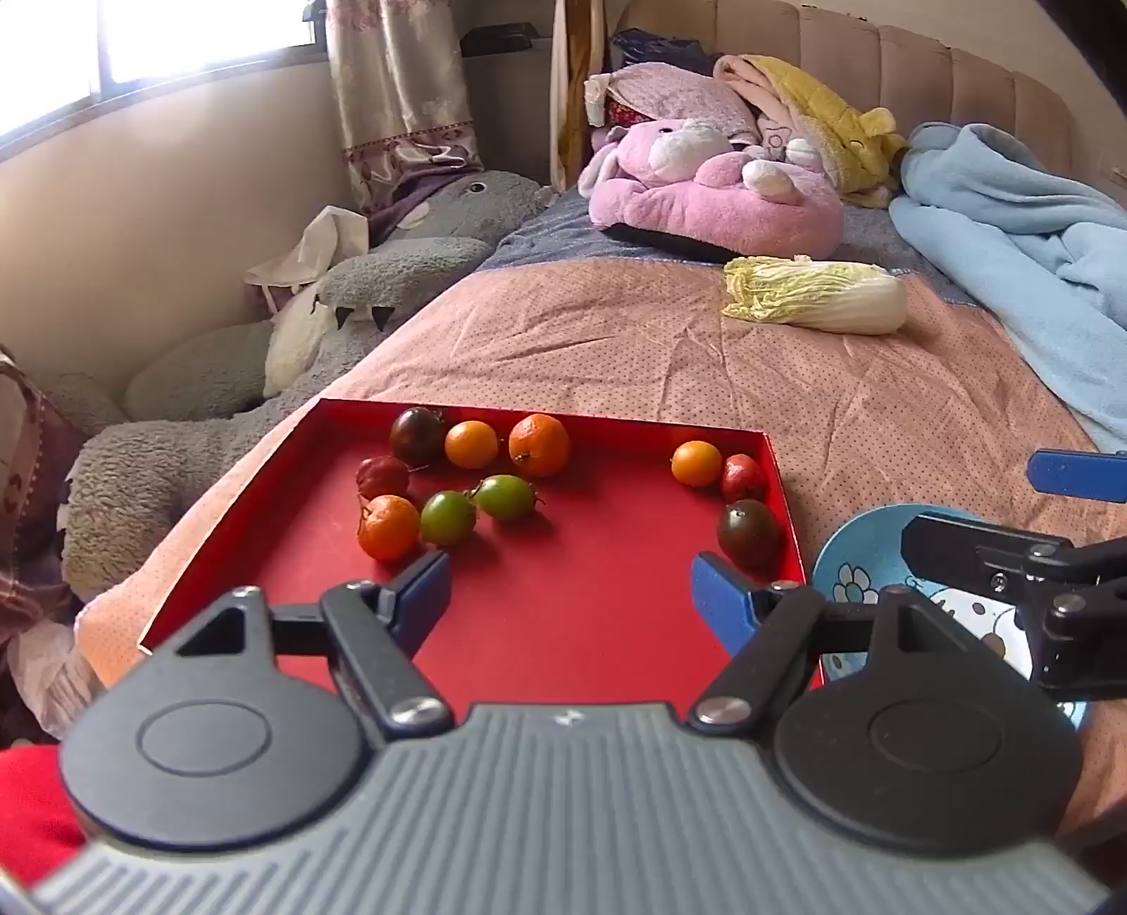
1. With only the camera's flash as light, would the tangerine at [537, 440] receive less flash light than the grey plush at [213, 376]?
A) yes B) no
B
2. If the column index for the grey plush were accidentally copied from the tangerine at [537, 440], would it be too large or too small, with columns numbered left to right?
A) too large B) too small
A
3. If you numbered the tangerine at [537, 440] and the grey plush from right to left, which would get number 1: the grey plush or the tangerine at [537, 440]?
A) the grey plush B) the tangerine
B
4. Which would a lidar pulse from the camera bounce back from sooner: the tangerine at [537, 440] or the grey plush?
A) the tangerine B) the grey plush
A
